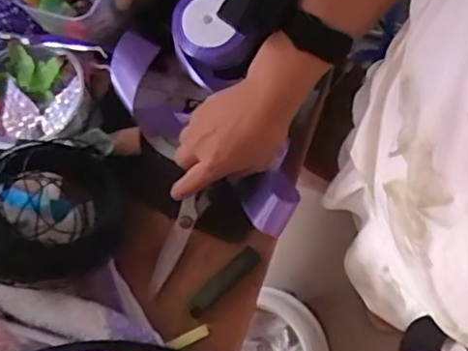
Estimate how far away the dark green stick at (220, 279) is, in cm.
55.8
